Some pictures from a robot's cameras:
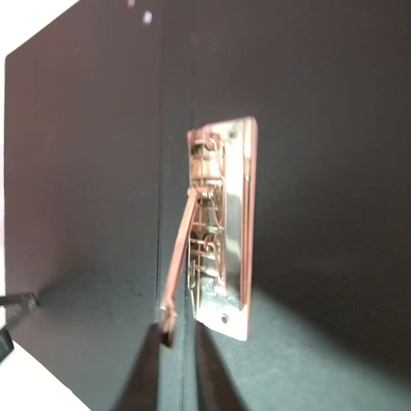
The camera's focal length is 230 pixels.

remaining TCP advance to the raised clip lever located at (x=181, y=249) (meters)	0.039
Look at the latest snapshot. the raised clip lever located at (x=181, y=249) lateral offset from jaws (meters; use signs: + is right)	0.005
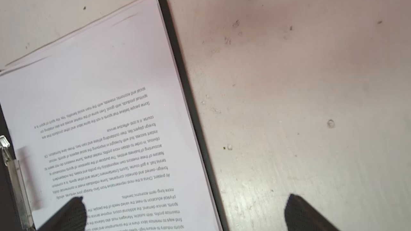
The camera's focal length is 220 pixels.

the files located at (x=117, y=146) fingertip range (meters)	0.139
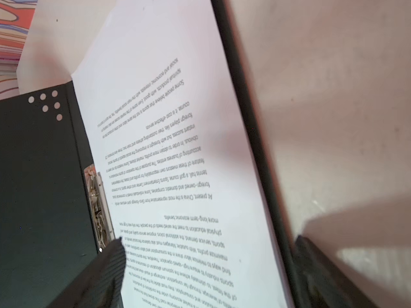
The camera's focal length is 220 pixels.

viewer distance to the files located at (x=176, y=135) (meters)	0.143
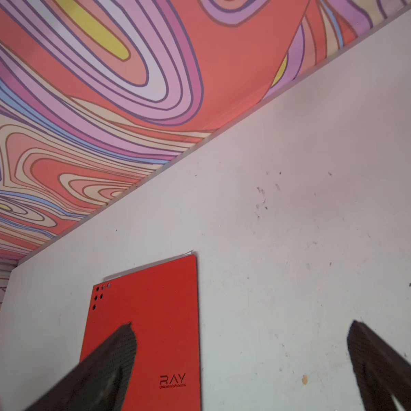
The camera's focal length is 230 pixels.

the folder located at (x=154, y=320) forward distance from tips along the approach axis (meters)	0.185
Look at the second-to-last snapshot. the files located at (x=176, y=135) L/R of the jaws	left
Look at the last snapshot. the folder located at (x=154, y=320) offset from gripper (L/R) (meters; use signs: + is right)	-0.130
